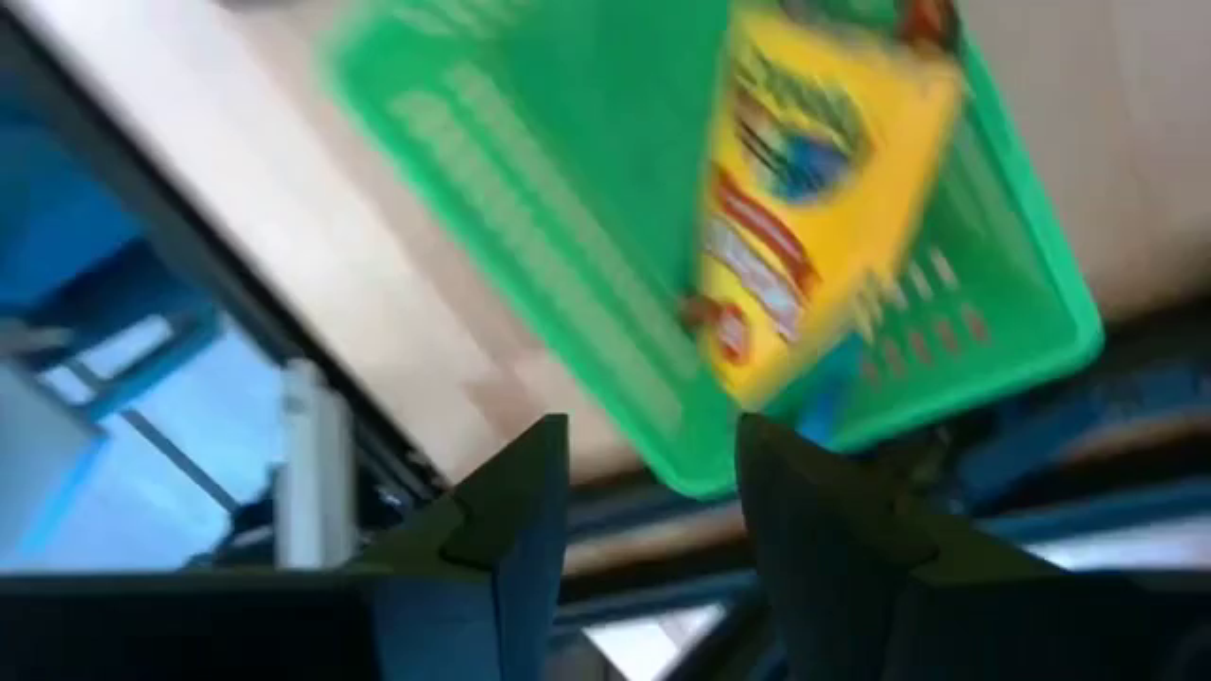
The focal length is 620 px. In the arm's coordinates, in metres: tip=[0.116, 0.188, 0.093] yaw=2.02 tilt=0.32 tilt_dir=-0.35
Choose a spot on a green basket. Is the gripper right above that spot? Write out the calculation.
Green basket: at (566, 209)
Where the gripper would land: (706, 250)
Error right in the image: about -0.043 m
Error up in the image: about 0.006 m
Image right, in the arm's axes = (cos(yaw), sin(yaw)) = (cos(2.02), sin(2.02)) = (-0.434, 0.901)
Image up, in the arm's axes = (-sin(yaw), cos(yaw)) = (-0.901, -0.434)
Move = error right * image right + error up * image up = -0.043 * (-0.434, 0.901) + 0.006 * (-0.901, -0.434) = (0.013, -0.041) m
New position = tip + move = (0.116, 0.188) + (0.013, -0.041) = (0.129, 0.147) m
Distance to move = sqrt(0.013^2 + (-0.041)^2) = 0.043 m
Lined up (within 0.02 m)? 0.043 >= 0.02, so no
